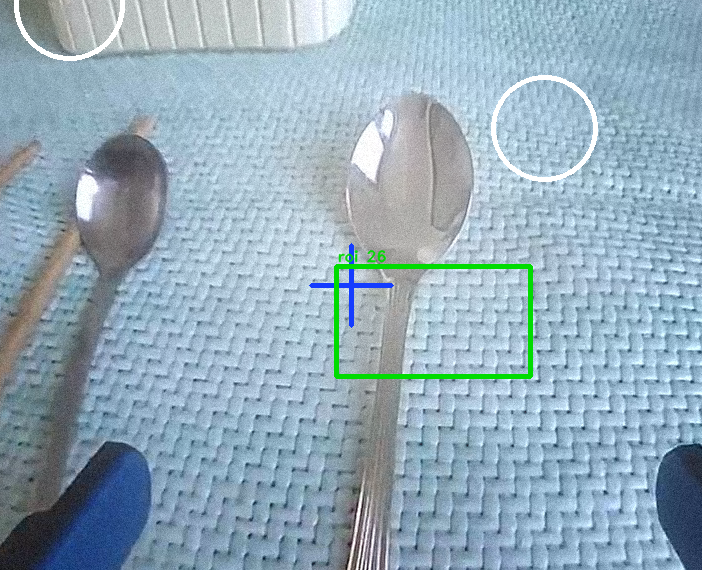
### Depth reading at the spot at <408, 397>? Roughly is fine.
Its depth is about 0.16 meters.

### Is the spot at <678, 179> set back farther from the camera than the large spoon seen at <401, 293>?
yep

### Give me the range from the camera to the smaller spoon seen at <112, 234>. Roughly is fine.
I'd estimate 0.19 meters.

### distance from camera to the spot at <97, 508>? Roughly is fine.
Around 0.09 meters.

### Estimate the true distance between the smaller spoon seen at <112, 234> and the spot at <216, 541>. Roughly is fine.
I'd say 0.10 meters.

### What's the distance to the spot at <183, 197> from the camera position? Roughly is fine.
0.21 meters from the camera.

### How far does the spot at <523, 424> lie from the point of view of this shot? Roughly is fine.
Its depth is about 0.15 meters.

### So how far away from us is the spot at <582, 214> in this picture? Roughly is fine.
The spot at <582, 214> sits about 0.20 meters away.

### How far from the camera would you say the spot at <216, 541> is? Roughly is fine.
Depth: 0.14 meters.

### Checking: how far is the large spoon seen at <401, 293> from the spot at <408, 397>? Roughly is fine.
Straight line: 0.03 meters.

